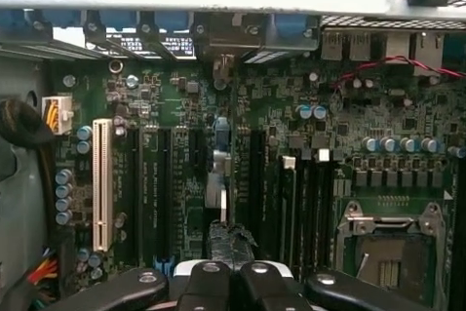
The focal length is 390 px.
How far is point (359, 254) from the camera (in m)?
0.263
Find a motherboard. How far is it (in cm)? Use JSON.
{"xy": [328, 151], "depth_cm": 24.2}
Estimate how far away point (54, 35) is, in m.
0.152
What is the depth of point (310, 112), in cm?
24.8
